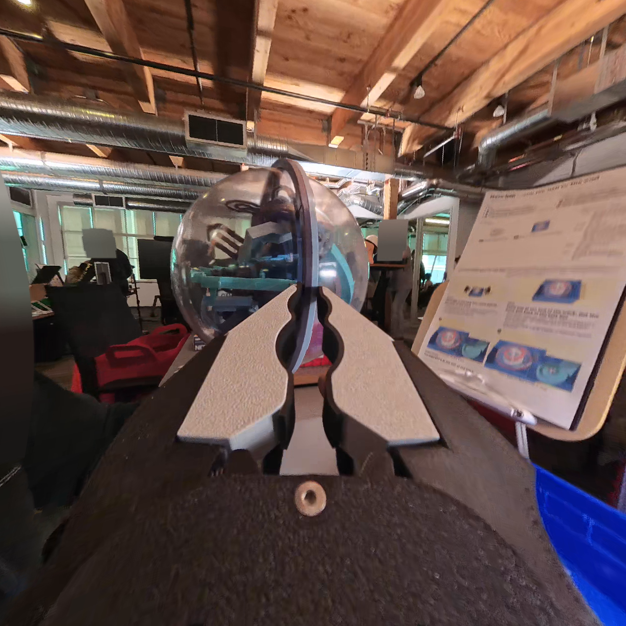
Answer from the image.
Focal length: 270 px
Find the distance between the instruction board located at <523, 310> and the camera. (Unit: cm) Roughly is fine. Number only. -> 47
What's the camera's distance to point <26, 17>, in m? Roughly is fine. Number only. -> 2.46
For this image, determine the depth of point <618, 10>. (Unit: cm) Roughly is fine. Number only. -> 197
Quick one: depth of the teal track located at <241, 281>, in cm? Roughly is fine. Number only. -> 15
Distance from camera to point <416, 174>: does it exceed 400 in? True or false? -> false
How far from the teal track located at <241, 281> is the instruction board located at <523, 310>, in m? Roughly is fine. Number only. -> 0.52
